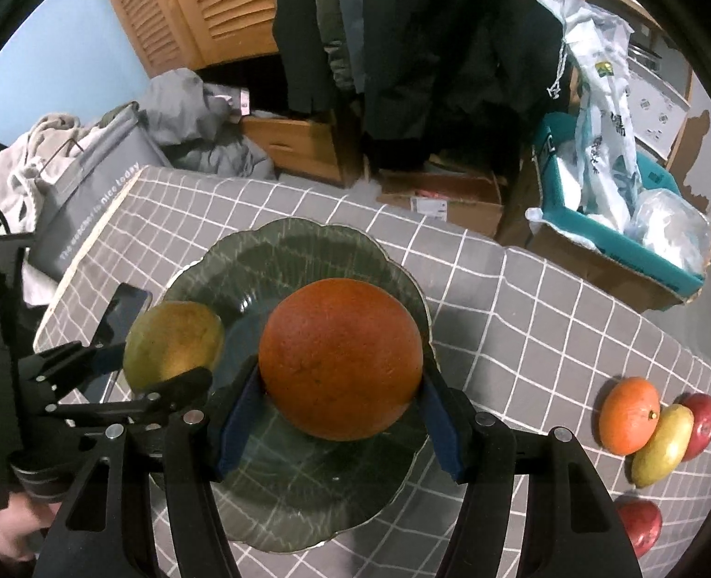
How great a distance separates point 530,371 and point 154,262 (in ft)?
1.374

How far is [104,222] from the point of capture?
336mm

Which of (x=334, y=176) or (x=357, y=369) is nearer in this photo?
(x=357, y=369)

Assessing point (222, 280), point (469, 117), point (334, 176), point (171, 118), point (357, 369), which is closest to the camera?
point (357, 369)

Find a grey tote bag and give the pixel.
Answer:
(82, 207)

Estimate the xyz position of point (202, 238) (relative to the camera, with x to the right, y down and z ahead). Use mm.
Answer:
(-177, -59, 296)

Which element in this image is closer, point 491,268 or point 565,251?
point 491,268

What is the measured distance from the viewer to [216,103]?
0.563m

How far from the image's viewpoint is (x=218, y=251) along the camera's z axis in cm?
23.3

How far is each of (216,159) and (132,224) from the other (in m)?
0.421

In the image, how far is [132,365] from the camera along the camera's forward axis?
133mm

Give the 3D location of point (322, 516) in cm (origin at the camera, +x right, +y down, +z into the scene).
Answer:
(-2.0, 15.7, 15.1)

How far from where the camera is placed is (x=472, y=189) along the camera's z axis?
1.894 ft

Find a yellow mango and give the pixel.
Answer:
[662, 446]

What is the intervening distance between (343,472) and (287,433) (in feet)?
0.174

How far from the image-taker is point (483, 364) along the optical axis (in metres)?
0.179

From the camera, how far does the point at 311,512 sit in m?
0.155

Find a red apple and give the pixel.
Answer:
(701,423)

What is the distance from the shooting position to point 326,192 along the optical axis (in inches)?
10.92

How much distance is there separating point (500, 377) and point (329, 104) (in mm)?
496
